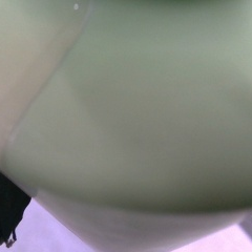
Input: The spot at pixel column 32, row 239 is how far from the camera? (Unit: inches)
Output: Around 8.9 inches.
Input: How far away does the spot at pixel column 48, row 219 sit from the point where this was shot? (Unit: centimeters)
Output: I'd estimate 23.7 centimeters.
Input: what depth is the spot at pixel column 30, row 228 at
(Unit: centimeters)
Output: 23.2 centimeters or so.
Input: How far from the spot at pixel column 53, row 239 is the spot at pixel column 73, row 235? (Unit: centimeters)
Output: Roughly 2.0 centimeters.
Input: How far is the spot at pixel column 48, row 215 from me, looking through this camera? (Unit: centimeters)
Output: That's 23.9 centimeters.
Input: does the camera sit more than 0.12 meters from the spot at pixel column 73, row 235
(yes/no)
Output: Yes.
